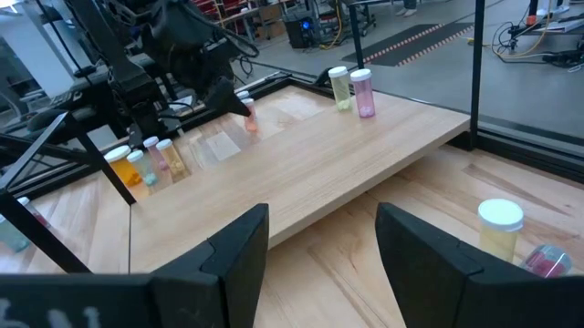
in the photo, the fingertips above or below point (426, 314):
above
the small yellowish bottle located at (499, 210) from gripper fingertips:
16.0 cm
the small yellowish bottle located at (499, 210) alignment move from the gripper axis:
12.9 cm right and 4.6 cm down
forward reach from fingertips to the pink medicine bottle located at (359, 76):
30.3 cm
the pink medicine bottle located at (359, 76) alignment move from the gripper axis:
6.9 cm right and 2.9 cm up
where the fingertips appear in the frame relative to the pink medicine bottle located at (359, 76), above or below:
below
